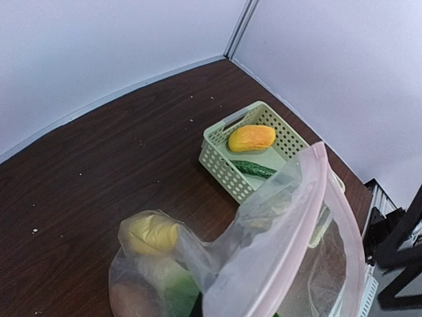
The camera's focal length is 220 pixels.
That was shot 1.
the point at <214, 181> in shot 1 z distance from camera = 454 mm
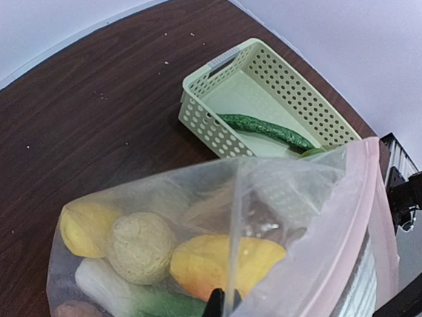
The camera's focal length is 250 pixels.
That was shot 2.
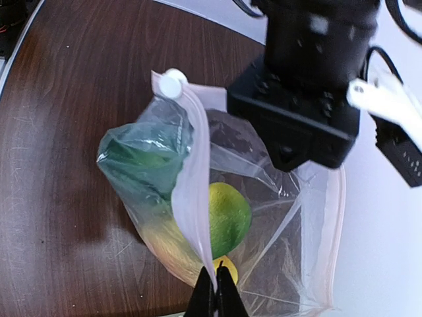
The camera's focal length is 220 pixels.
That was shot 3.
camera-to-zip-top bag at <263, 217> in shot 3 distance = 490 mm
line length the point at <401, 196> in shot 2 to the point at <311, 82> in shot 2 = 356 mm
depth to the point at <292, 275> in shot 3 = 508 mm
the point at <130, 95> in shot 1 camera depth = 508 mm
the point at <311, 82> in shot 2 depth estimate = 560 mm
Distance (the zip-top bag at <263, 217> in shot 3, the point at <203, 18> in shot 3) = 533 mm
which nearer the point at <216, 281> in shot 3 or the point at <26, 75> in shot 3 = The point at <216, 281> in shot 3
